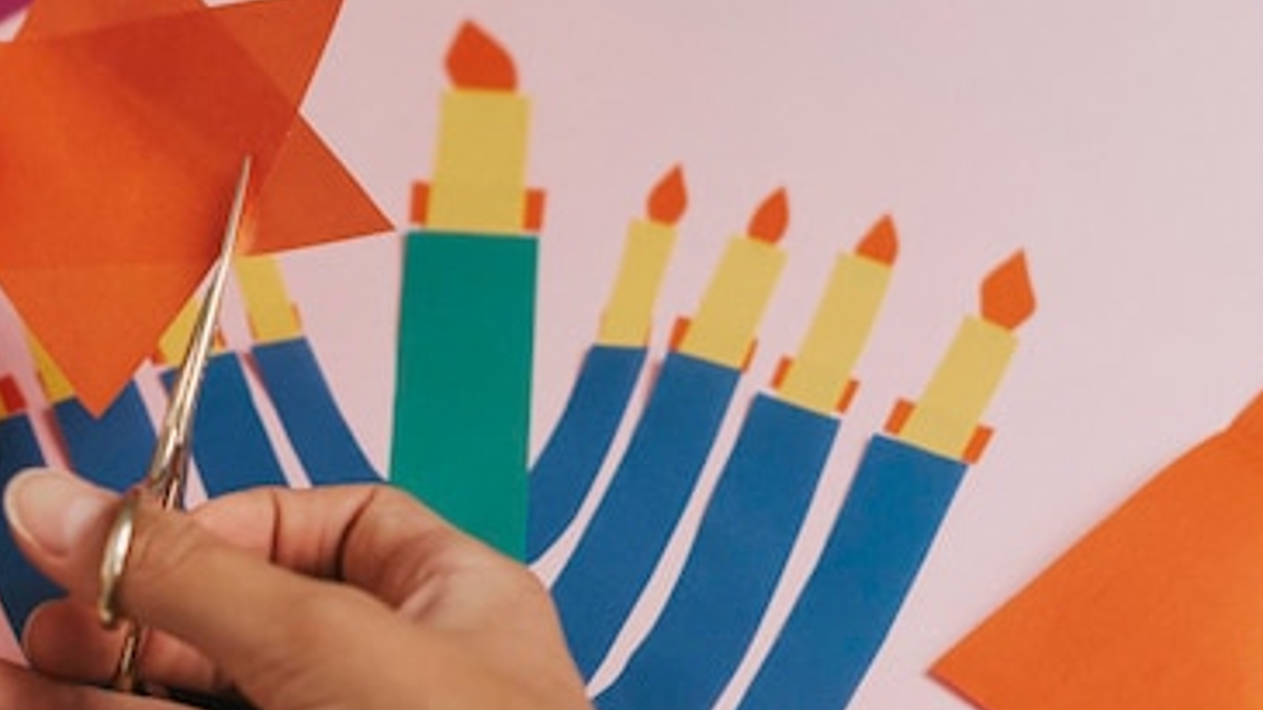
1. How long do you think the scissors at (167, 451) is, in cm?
9.6
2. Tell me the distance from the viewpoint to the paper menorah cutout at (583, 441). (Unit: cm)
58.6
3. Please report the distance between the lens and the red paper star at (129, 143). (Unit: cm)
54.3
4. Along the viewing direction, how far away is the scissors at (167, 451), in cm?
52.6
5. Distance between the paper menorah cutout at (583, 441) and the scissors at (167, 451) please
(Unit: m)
0.101
